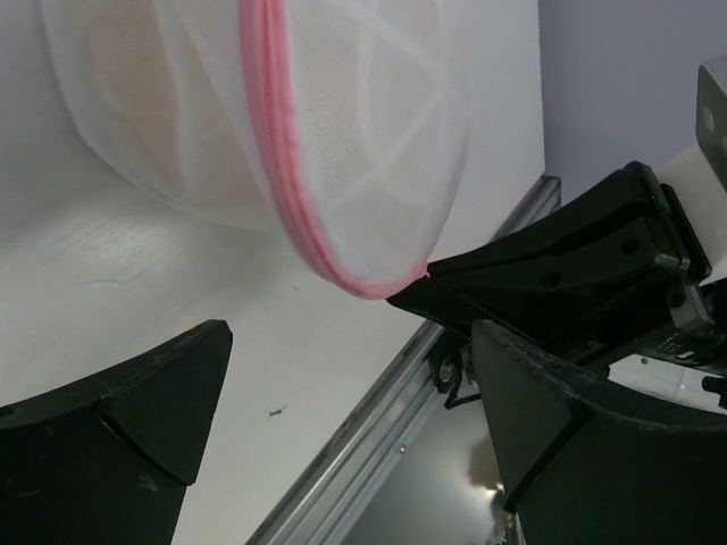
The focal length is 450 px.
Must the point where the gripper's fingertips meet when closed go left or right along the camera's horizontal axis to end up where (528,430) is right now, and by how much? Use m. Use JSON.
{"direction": "right", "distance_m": 0.042}

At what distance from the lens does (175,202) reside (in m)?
0.23

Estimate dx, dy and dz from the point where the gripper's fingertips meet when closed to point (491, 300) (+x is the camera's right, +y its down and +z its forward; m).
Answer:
(0.066, -0.006, 0.064)

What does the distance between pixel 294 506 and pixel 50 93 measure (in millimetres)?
327

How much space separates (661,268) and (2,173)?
0.26 m

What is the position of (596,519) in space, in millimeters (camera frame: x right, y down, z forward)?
(37, 39, 71)

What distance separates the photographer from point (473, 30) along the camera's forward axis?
0.43 metres

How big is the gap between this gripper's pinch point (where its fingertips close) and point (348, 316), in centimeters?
21.6

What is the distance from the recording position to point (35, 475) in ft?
0.21

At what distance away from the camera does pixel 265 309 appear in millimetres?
296

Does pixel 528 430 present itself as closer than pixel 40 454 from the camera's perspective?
No

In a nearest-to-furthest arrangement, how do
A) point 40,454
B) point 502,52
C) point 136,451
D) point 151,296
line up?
1. point 40,454
2. point 136,451
3. point 151,296
4. point 502,52

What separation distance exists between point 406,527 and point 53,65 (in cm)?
54.5

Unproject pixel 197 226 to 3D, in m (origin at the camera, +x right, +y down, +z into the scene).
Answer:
(-0.094, -0.029, 0.246)

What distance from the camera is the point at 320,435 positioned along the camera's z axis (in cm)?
37.0

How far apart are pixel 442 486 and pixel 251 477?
356mm

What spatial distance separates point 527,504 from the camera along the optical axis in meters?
0.10

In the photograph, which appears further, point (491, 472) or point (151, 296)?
point (491, 472)

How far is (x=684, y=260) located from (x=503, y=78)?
1.302 ft

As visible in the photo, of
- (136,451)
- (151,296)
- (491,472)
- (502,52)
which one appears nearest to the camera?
(136,451)

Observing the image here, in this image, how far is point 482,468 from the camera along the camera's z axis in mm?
704

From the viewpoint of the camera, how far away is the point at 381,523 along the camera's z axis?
475 millimetres

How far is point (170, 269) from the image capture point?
23.9cm

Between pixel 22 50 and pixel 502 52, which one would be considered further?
pixel 502 52

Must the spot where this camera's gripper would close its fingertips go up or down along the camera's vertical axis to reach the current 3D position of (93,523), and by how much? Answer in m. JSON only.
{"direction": "down", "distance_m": 0.027}

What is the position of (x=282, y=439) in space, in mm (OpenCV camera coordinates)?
(-63, 121, 333)

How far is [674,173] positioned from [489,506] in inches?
29.31
